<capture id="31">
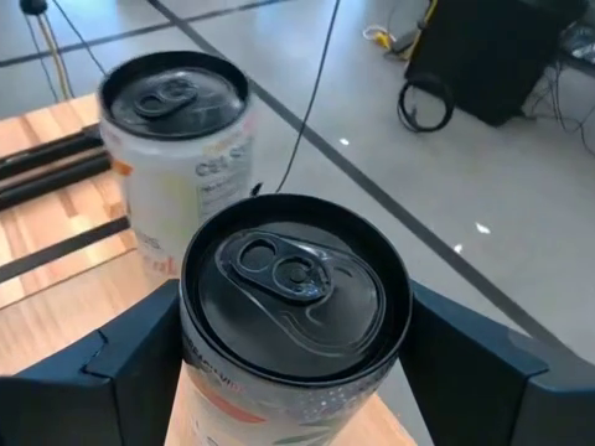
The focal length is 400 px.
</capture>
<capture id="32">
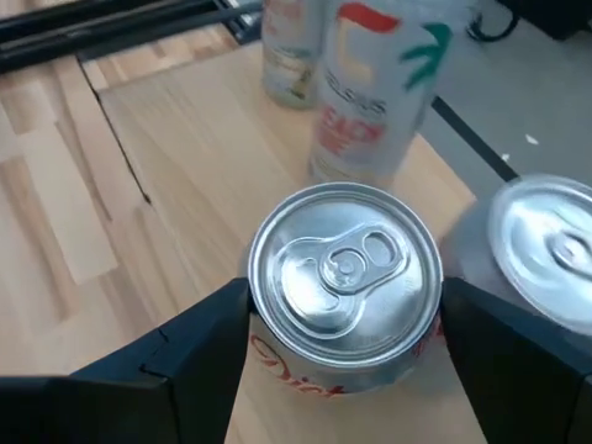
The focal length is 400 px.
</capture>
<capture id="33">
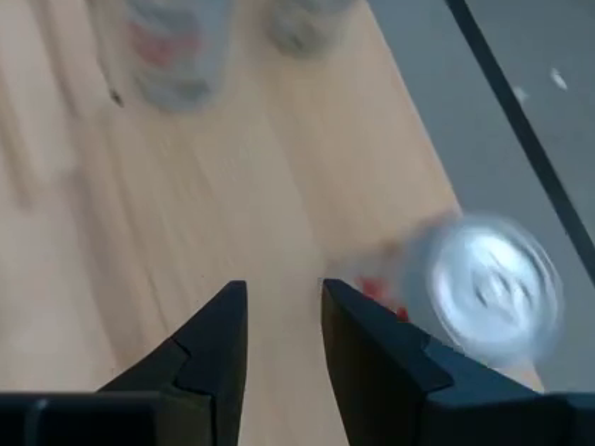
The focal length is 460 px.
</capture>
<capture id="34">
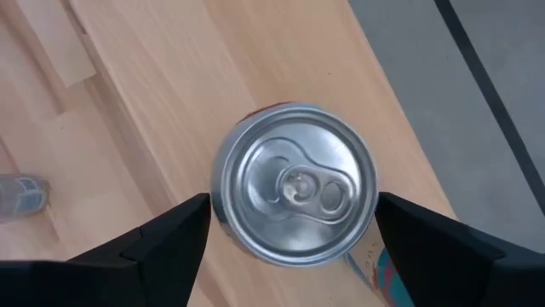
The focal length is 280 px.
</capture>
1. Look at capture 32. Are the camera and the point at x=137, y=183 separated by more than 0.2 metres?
yes
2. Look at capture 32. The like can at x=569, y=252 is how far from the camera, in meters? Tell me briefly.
0.12 metres.
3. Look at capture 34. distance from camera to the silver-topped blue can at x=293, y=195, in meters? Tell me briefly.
Somewhere near 0.10 metres.
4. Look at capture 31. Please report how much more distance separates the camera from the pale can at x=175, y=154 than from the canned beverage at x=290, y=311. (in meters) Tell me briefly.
Around 0.04 metres deeper.
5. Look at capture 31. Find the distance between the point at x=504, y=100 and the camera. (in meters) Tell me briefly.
Around 2.13 metres.
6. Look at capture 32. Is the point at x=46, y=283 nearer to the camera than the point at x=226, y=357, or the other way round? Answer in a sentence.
Pretty sure it's the point at x=226, y=357.
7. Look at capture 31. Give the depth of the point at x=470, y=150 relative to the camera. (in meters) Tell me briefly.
Maybe 2.06 metres.
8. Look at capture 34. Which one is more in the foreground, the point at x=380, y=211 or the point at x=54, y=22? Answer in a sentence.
That would be the point at x=380, y=211.
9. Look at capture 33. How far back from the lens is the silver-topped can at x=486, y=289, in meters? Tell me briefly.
Maybe 0.18 metres.
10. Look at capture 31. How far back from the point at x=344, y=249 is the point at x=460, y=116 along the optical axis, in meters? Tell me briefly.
2.15 metres behind.
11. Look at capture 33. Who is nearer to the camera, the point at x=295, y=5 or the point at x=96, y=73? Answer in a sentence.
That would be the point at x=295, y=5.
